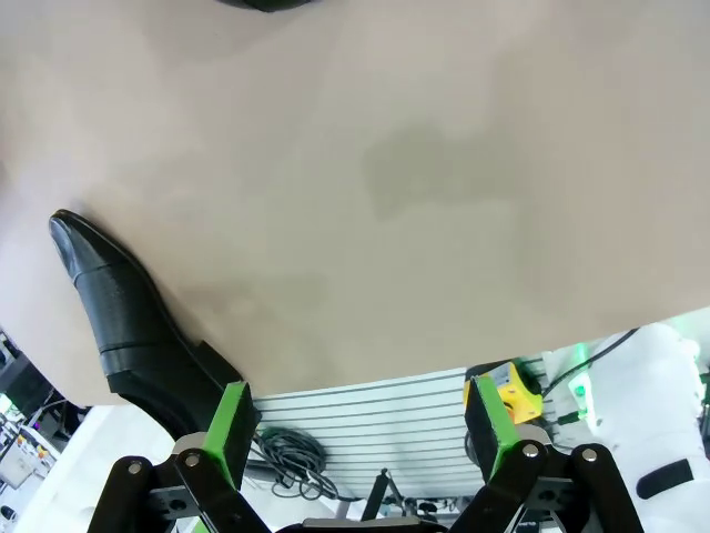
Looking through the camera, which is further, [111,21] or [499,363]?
[499,363]

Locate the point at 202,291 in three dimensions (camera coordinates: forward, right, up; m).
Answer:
(0.344, -0.136, -0.015)

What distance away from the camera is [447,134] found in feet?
0.698

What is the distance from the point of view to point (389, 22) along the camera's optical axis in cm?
18.3

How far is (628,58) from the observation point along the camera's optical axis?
0.510 ft

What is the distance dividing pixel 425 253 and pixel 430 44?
132mm

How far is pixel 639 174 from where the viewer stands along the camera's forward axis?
0.190m

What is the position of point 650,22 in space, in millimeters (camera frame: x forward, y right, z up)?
(139, 156, 133)

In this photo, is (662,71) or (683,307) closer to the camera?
(662,71)

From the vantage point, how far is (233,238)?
0.298 meters

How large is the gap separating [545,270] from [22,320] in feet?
2.533

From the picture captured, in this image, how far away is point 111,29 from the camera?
21.2cm

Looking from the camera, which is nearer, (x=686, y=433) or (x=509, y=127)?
(x=509, y=127)

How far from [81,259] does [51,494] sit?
1834mm

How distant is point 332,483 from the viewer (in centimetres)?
77.4

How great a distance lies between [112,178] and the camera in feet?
0.961

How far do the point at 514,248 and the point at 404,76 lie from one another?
12.5 centimetres
